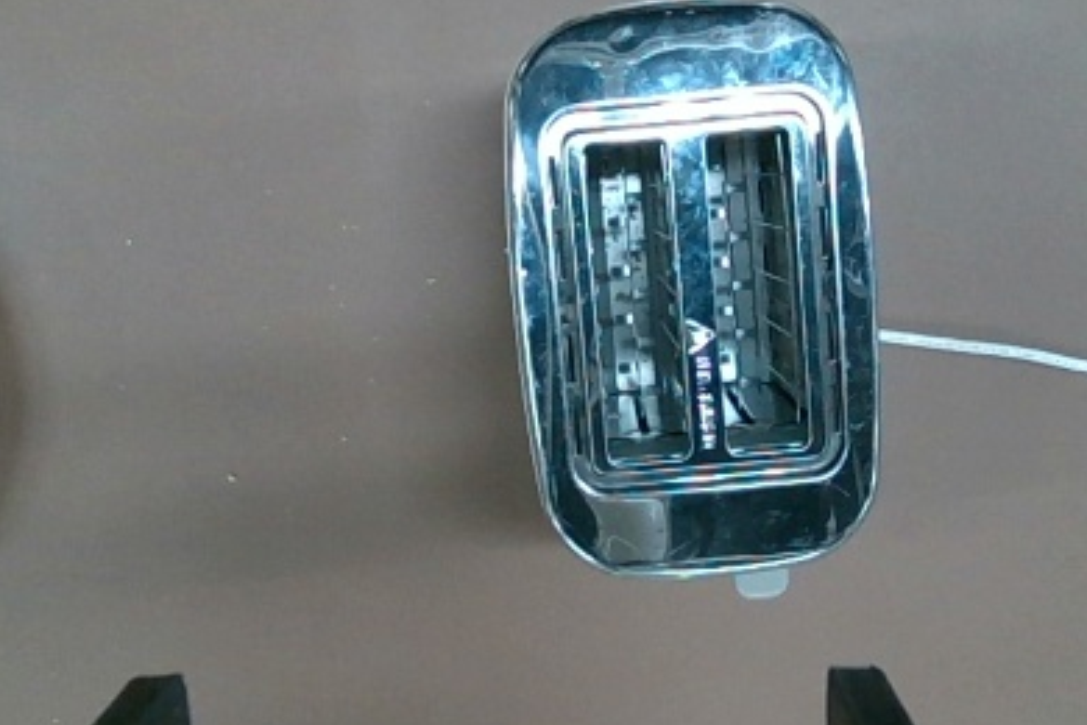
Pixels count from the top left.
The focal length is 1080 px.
object length the silver two-slot toaster at <695, 299>: 0.25m
width across the silver two-slot toaster at <695, 299>: 0.16m
measured depth of the silver two-slot toaster at <695, 299>: 0.46m
